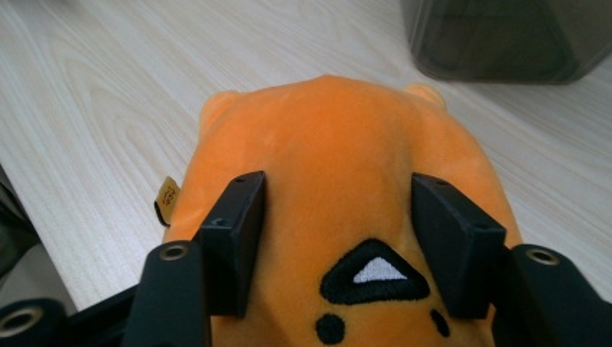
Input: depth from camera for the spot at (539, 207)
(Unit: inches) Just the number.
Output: 6.9
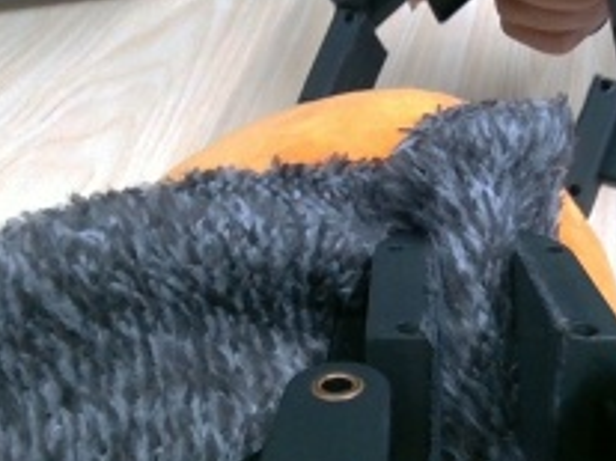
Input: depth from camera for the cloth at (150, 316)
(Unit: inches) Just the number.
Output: 4.0
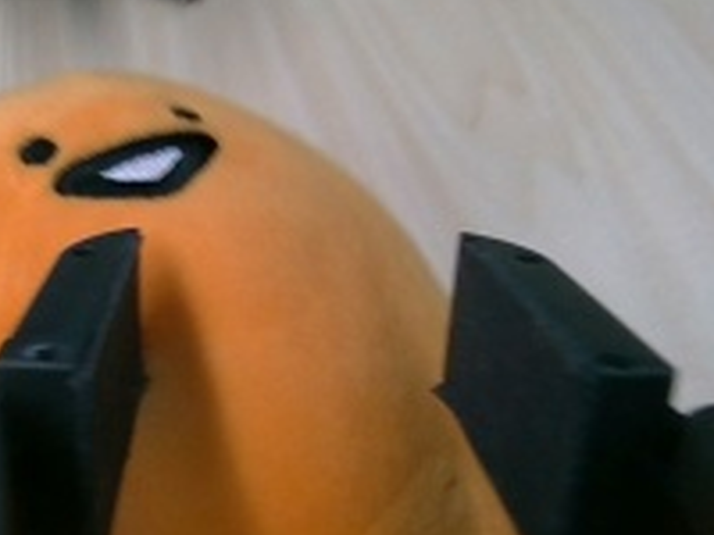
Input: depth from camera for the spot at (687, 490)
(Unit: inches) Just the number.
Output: 2.8
